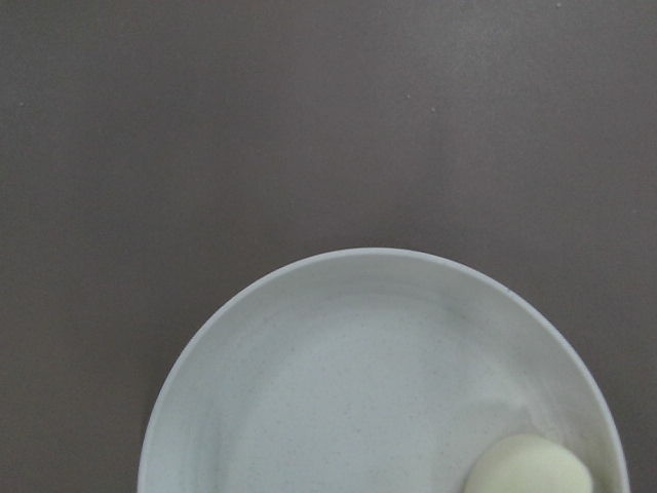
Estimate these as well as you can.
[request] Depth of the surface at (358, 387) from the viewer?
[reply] 221 millimetres
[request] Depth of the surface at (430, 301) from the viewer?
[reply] 217 millimetres
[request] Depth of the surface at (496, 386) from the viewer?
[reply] 216 millimetres
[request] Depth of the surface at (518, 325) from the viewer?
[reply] 202 millimetres
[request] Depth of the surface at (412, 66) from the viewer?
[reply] 254 millimetres
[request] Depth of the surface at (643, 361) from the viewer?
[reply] 221 millimetres
